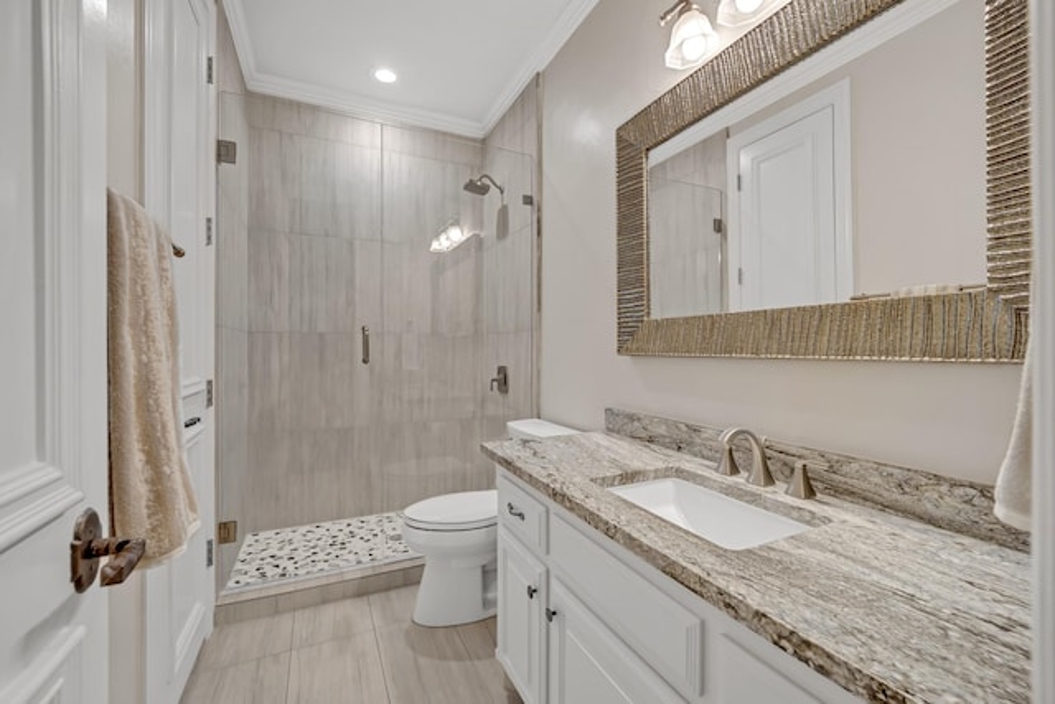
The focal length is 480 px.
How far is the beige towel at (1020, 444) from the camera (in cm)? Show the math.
Endpoints: (1028, 341), (1028, 531)
Actual size ≈ 16.9 cm
Size in pixels = 531 - 341 = 190 px
Depth = focal length · actual size / size in pixels = 480 · 16.9 / 190 = 42.7 cm
